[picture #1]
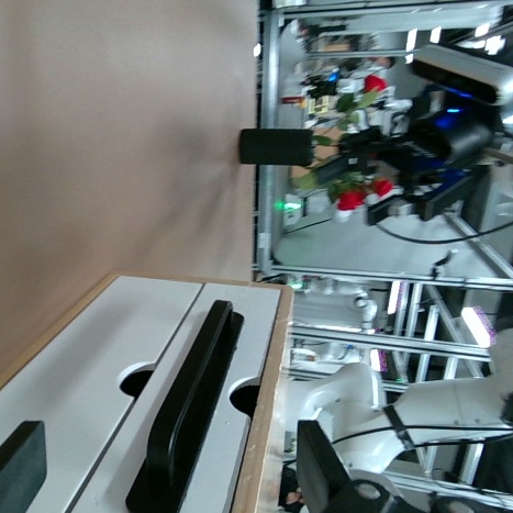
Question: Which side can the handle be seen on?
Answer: left

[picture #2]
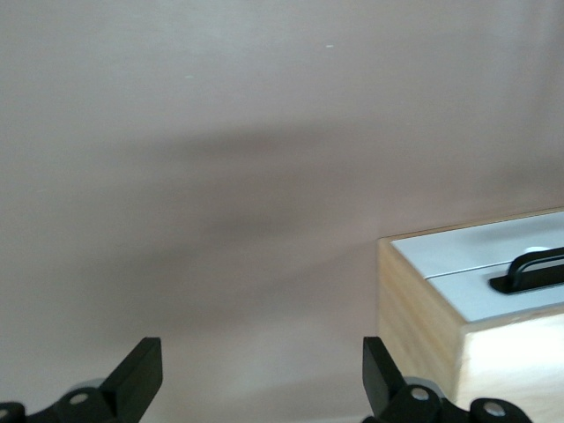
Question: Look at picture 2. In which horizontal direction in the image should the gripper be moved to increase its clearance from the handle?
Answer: left

